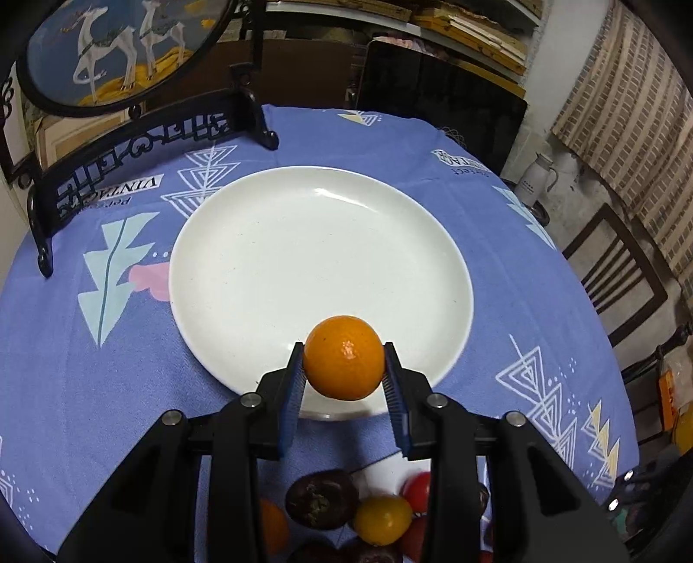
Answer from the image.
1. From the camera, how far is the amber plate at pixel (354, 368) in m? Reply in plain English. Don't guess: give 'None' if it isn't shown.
None
2. distance from camera to the white plate at pixel (269, 260) in m? Reply in plain English. Don't guess: give 'None' if it isn't shown.
About 0.226 meters from the camera.
3. How much distance separates the camera from pixel (546, 287) in m? Reply in plain English.
0.290 meters, roughly.
